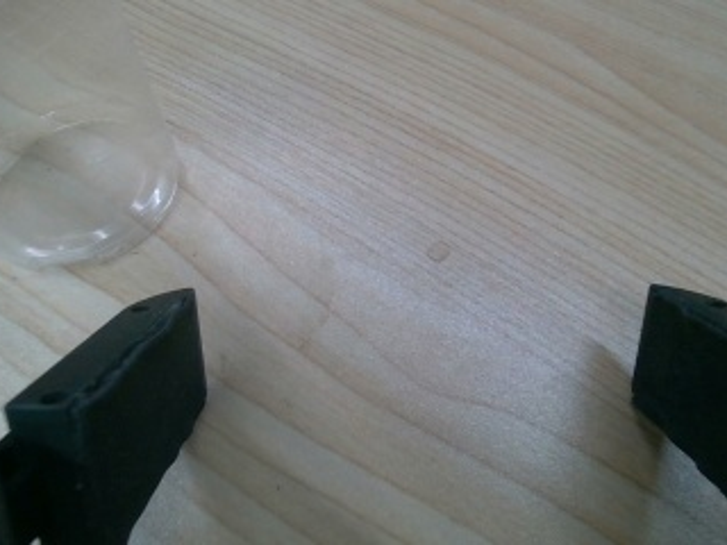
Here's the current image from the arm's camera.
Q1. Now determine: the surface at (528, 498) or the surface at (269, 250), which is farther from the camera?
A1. surface at (269, 250)

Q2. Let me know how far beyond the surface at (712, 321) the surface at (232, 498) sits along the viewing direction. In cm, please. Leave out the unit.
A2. 2.2

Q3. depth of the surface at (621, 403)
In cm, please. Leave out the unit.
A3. 9.8

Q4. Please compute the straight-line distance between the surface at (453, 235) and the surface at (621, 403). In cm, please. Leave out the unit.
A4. 5.0

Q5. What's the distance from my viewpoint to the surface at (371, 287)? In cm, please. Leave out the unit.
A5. 11.1

